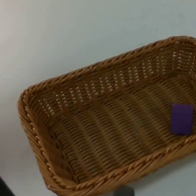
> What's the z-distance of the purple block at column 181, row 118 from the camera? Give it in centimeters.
I'd say 46.9 centimeters.
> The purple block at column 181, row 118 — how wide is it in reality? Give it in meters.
I'd put it at 0.029 meters.
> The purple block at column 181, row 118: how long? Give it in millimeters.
It measures roughly 42 millimeters.
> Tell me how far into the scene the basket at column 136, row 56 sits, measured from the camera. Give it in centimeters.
I'd estimate 52.1 centimeters.
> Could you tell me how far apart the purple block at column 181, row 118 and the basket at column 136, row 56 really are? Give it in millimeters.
The distance is about 126 millimeters.
